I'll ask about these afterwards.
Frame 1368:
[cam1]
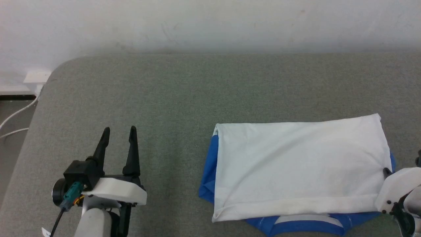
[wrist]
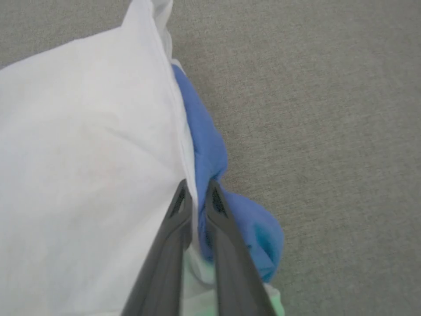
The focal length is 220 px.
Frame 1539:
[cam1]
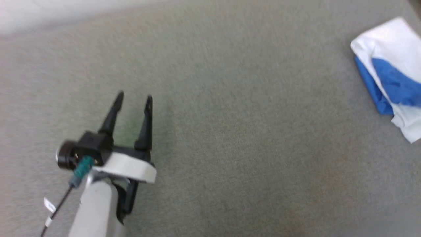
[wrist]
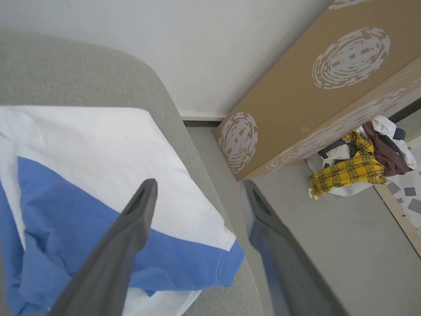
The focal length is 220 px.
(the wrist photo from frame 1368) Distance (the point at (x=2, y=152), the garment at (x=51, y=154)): 1.5in
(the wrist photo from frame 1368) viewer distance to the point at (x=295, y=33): 6.7in
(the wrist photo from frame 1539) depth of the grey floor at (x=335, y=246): 39.4in
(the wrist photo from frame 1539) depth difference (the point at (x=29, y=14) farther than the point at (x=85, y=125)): 4.1in
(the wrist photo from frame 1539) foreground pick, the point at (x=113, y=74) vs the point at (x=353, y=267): The point at (x=113, y=74)
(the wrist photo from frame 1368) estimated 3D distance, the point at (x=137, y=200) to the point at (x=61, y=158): 2.3in
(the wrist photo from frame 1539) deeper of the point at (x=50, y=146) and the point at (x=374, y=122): The point at (x=374, y=122)
